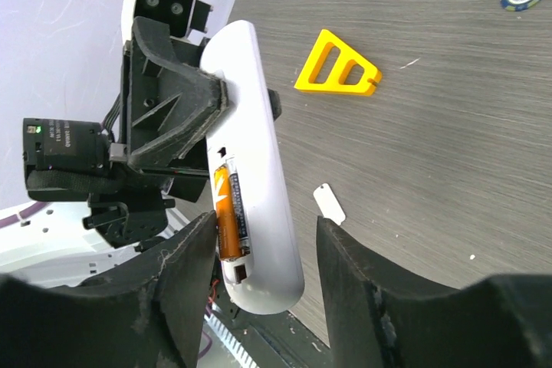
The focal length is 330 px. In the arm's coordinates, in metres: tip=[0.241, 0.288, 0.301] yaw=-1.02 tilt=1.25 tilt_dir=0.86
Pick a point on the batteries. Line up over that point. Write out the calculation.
Batteries: at (228, 215)
Where the gripper would land: (265, 222)
Gap right in the picture ≈ -0.010 m
Gap up in the picture ≈ 0.003 m
Picture right, in the arm's axes = (cos(yaw), sin(yaw)) = (cos(-1.02), sin(-1.02)) = (0.523, -0.852)
Picture up, in the arm's axes = (-sin(yaw), cos(yaw)) = (0.852, 0.523)
Move = gap right · picture right + gap up · picture up = -0.010 · (0.523, -0.852) + 0.003 · (0.852, 0.523) = (-0.003, 0.010) m
Goal = tip + move = (0.241, 0.288) + (-0.003, 0.010) = (0.238, 0.298) m
Length of the move = √((-0.003)² + 0.010²) = 0.010 m
Lined up before the move (within 0.02 m)? 0.010 < 0.02, so yes
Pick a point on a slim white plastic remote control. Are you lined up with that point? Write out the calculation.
Slim white plastic remote control: at (260, 176)
Where the gripper would land: (265, 222)
Gap right in the picture ≈ 0.007 m
Gap up in the picture ≈ 0.018 m
Picture right, in the arm's axes = (cos(yaw), sin(yaw)) = (cos(-1.02), sin(-1.02)) = (0.523, -0.852)
Picture up, in the arm's axes = (-sin(yaw), cos(yaw)) = (0.852, 0.523)
Move = gap right · picture right + gap up · picture up = 0.007 · (0.523, -0.852) + 0.018 · (0.852, 0.523) = (0.019, 0.003) m
Goal = tip + move = (0.241, 0.288) + (0.019, 0.003) = (0.260, 0.291) m
Length of the move = √(0.019² + 0.003²) = 0.019 m
Lined up (within 0.02 m)? 0.019 < 0.02, so yes
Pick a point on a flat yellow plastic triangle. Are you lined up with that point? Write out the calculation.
Flat yellow plastic triangle: at (324, 40)
Where the gripper would land: (265, 222)
Gap right in the picture ≈ -0.123 m, ignoring height (the point only appears right of the landing spot because of the viewpoint)
Gap up in the picture ≈ 0.307 m
Picture right, in the arm's axes = (cos(yaw), sin(yaw)) = (cos(-1.02), sin(-1.02)) = (0.523, -0.852)
Picture up, in the arm's axes = (-sin(yaw), cos(yaw)) = (0.852, 0.523)
Move = gap right · picture right + gap up · picture up = -0.123 · (0.523, -0.852) + 0.307 · (0.852, 0.523) = (0.197, 0.265) m
Goal = tip + move = (0.241, 0.288) + (0.197, 0.265) = (0.438, 0.553) m
Length of the move = √(0.197² + 0.265²) = 0.330 m
Lined up (within 0.02 m)? 0.330 ≥ 0.02, so no
